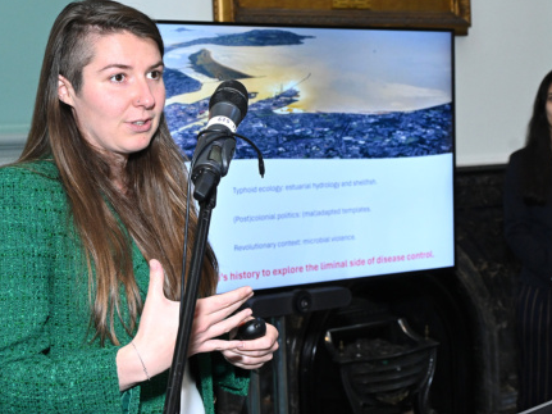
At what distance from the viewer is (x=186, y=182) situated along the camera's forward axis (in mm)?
1729

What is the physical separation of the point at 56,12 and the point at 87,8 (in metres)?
1.89

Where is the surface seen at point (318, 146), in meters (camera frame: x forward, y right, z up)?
(3.27, 0.15, 0.22)

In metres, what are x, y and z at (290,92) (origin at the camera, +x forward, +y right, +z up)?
(3.21, 0.05, 0.40)

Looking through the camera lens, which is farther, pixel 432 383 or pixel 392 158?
pixel 432 383

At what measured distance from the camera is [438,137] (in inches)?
142

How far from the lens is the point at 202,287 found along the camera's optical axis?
5.50ft

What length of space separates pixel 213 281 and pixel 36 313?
42 centimetres

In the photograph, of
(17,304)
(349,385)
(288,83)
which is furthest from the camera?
(349,385)

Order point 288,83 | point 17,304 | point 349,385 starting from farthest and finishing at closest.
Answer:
point 349,385 > point 288,83 > point 17,304

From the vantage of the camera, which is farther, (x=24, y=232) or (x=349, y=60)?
(x=349, y=60)

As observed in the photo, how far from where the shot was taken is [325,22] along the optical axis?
3954 mm

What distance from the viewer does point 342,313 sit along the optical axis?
4.12 m

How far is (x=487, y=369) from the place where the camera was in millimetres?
4427

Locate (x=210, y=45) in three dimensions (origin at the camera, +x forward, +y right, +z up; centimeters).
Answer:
(305, -22, 54)

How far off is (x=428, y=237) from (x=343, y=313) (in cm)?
70

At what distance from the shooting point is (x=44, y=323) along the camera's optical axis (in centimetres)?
139

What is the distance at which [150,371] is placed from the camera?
1.30 m

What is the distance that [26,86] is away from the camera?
3296mm

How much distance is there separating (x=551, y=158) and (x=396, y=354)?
109 cm

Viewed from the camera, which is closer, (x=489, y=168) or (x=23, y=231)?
(x=23, y=231)

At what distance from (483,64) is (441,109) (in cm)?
96

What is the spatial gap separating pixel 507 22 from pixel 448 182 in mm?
1301
